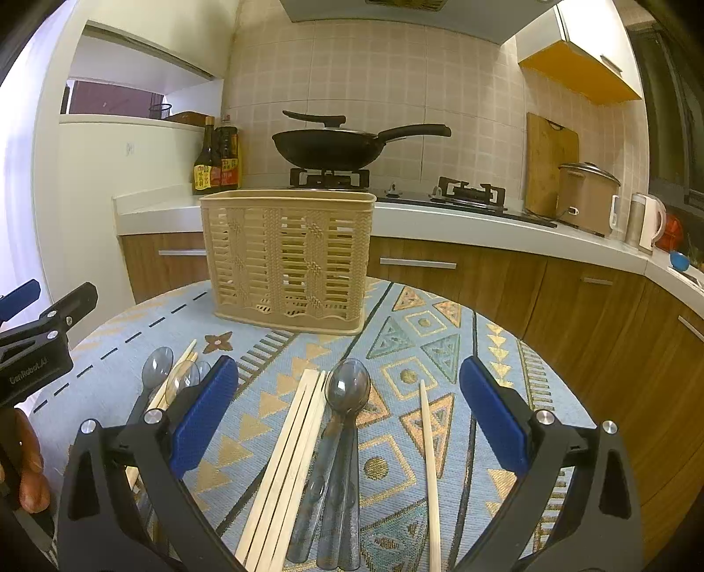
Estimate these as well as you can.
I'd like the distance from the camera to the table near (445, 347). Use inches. 11.1 inches
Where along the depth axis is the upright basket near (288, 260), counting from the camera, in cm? 26.5 centimetres
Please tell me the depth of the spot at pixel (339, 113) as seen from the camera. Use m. 0.878 metres
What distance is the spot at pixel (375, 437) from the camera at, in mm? 178 millimetres
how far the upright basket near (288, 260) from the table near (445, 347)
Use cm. 19.2 centimetres
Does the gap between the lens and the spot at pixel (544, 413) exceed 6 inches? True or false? false
